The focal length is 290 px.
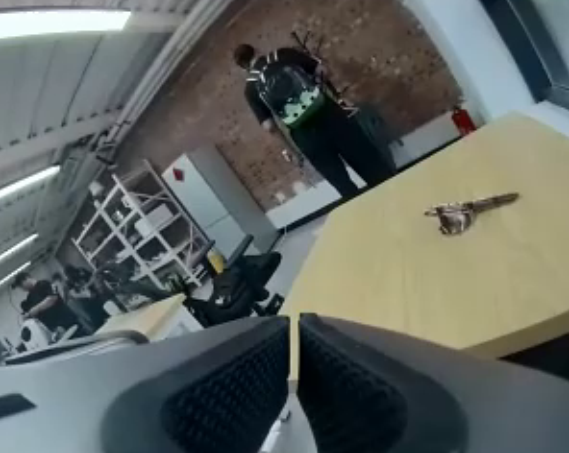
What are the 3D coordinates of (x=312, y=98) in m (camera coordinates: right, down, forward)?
(0.170, -0.779, 1.659)

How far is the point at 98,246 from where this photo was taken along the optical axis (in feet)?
15.426

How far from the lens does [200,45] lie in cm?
283.1

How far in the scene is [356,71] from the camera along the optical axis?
2419mm

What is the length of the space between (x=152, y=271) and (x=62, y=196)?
227.3cm

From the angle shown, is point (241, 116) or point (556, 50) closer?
point (556, 50)

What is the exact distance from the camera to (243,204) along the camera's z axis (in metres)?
3.479

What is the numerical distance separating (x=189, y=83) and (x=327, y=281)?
336.7 centimetres

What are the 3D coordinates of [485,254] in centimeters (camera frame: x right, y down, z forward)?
(26.2, 4.5, 34.2)

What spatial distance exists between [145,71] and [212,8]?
1.565 meters

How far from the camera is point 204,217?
3.434 metres

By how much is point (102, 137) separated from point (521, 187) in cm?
477.3

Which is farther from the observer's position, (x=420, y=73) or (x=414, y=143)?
(x=414, y=143)

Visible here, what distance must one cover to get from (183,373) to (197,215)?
140.03 inches

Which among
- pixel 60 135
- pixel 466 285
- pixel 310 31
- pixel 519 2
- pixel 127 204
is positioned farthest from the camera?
pixel 127 204

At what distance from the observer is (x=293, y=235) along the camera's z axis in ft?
11.280

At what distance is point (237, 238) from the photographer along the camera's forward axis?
3.408 m

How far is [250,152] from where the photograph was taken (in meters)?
3.324

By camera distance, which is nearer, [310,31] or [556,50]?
[556,50]

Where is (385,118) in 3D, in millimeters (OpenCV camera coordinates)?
(970, -1018, 2549)

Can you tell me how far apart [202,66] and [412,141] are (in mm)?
2455

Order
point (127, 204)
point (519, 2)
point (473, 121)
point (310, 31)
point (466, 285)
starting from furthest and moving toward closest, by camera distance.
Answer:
point (127, 204)
point (310, 31)
point (473, 121)
point (519, 2)
point (466, 285)

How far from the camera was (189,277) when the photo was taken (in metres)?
4.159
